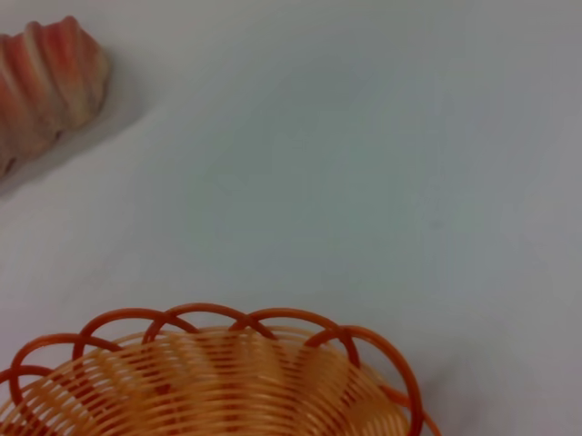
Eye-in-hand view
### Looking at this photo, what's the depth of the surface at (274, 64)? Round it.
I'd say 12 inches.

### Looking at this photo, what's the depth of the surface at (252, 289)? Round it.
I'd say 10 inches.

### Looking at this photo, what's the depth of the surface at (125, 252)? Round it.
I'd say 10 inches.

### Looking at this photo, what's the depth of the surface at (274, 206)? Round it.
I'd say 10 inches.

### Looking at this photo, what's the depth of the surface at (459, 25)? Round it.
I'd say 11 inches.

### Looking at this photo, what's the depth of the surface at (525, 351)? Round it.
I'd say 9 inches.

